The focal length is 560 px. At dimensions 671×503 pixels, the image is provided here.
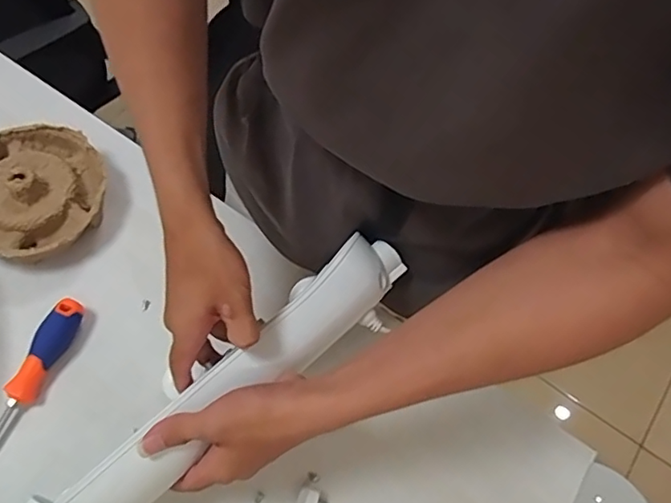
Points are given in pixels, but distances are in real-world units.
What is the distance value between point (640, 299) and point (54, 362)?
0.491 m

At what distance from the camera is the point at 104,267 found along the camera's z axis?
583 millimetres

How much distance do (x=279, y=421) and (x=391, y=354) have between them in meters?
0.090

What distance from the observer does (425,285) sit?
1.679ft

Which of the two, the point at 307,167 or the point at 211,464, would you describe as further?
the point at 307,167

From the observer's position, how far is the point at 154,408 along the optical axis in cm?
52.5

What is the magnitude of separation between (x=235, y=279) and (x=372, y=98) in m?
0.159

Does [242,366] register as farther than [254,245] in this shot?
No

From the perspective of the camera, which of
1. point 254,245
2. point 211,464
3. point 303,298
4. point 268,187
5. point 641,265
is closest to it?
point 641,265

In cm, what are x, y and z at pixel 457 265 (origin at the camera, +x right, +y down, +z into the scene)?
(10.1, 1.3, 48.5)

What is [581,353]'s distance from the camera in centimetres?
35.1

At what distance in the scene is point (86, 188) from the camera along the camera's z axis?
603 millimetres

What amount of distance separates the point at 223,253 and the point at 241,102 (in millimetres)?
185

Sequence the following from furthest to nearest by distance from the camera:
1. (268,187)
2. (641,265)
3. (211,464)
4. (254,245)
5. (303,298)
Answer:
(254,245) > (268,187) > (303,298) > (211,464) > (641,265)

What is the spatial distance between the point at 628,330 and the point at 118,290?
18.26 inches

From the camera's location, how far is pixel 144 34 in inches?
14.81

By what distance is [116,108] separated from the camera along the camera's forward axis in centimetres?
107.6

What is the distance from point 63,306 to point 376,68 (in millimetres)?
395

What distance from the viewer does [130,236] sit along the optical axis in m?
0.604

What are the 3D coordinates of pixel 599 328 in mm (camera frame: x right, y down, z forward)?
(152, 45, 339)

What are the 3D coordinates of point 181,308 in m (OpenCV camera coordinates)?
(-0.113, 0.042, 0.399)

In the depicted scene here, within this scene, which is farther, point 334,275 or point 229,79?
point 229,79

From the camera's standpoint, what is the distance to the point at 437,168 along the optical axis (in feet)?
1.166
